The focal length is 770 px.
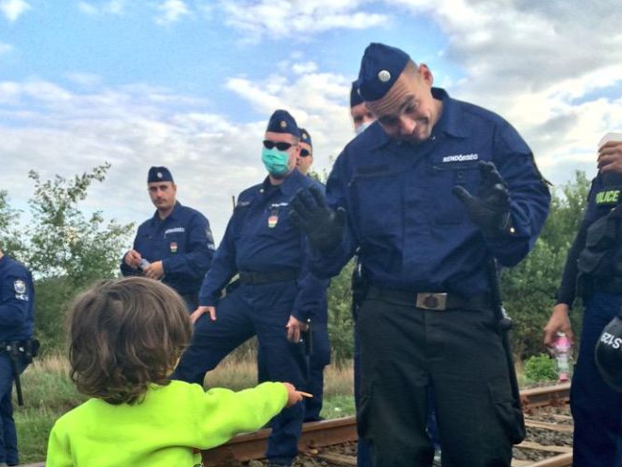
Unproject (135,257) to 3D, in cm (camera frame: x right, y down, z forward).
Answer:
(-164, 23, 715)

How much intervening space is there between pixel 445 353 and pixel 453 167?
739 mm

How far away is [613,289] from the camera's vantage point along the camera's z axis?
3298mm

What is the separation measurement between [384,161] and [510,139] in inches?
20.5

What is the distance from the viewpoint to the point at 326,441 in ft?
20.8

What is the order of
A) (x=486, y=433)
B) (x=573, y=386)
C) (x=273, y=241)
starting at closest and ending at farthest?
(x=486, y=433) → (x=573, y=386) → (x=273, y=241)

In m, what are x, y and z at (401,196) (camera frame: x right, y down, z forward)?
(0.37, -0.15, 3.16)

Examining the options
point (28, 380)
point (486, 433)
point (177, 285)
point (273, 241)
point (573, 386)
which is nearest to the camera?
point (486, 433)

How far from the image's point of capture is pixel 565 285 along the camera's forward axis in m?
3.78

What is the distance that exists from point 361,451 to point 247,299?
1.73 metres

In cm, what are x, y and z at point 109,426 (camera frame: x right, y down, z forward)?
(-63, 61, 240)

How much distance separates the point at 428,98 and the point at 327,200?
0.64 meters

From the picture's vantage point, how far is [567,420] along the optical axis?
7918mm

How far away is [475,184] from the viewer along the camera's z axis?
3074 millimetres

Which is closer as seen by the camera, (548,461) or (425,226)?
(425,226)

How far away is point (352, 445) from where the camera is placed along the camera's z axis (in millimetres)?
6413

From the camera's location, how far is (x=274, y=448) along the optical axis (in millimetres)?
5278

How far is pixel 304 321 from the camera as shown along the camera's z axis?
16.2ft

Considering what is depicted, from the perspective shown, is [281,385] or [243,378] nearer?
[281,385]

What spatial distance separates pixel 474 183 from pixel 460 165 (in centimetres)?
9

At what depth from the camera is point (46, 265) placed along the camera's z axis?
20521mm

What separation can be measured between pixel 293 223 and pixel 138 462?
123 centimetres

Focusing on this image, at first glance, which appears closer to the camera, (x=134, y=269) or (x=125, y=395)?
(x=125, y=395)
